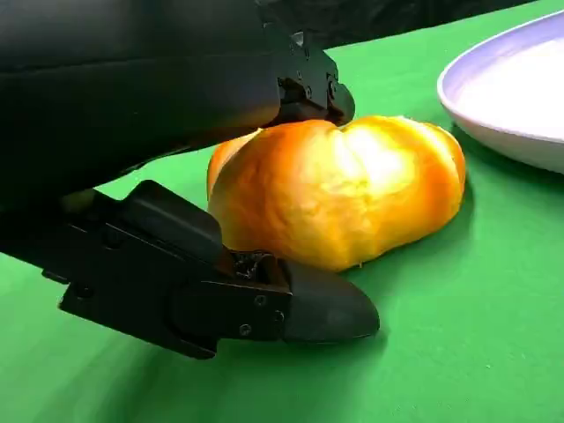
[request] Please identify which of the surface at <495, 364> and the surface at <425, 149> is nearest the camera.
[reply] the surface at <495, 364>
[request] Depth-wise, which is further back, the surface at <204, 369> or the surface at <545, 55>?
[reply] the surface at <545, 55>
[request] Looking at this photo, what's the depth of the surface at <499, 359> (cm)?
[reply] 8.7 centimetres
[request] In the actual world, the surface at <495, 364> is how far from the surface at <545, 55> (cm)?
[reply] 20.7 centimetres
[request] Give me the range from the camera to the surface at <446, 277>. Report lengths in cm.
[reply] 11.2 centimetres
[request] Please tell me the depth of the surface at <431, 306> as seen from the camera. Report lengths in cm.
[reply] 10.5 centimetres
